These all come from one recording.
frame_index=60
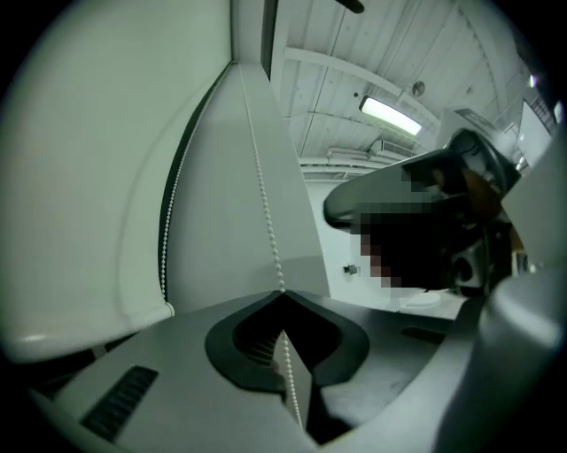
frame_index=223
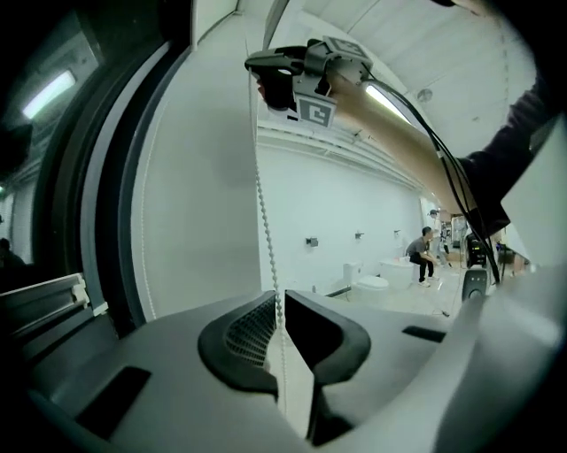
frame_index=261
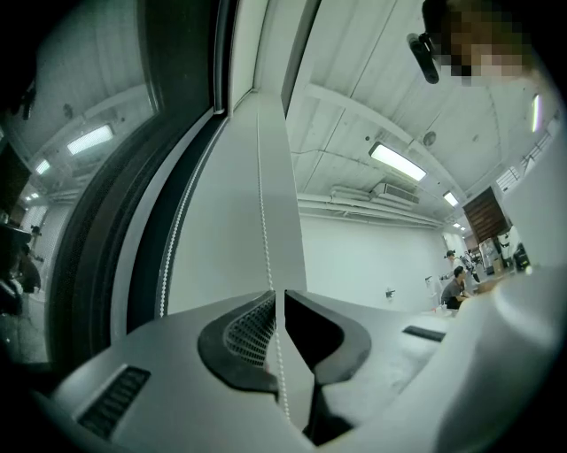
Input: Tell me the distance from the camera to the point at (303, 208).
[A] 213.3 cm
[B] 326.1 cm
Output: A
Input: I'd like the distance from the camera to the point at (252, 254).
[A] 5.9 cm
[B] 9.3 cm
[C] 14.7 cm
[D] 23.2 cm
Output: D
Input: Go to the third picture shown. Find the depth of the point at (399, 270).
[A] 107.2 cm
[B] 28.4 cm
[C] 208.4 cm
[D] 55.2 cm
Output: C
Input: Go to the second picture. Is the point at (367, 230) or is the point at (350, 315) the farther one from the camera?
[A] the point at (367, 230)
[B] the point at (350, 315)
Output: A
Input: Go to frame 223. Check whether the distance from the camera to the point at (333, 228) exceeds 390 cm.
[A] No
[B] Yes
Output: A
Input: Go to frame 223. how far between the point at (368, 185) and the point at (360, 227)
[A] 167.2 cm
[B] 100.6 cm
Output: B
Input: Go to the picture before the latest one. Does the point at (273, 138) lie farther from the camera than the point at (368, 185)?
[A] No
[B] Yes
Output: A
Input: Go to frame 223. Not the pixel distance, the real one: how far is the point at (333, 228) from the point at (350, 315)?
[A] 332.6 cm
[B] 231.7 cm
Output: B
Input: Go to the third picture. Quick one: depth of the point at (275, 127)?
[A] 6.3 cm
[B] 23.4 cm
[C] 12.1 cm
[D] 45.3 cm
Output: D
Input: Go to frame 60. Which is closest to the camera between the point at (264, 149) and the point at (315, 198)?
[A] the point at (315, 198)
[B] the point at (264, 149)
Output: B
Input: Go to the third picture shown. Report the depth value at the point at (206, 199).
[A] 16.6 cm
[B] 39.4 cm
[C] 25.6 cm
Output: C
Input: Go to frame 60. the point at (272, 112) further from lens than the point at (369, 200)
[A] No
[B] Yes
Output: B
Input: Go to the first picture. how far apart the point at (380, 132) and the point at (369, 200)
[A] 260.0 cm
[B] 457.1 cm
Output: A
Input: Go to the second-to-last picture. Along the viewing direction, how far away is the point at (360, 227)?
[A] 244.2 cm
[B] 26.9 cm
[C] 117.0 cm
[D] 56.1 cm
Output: A
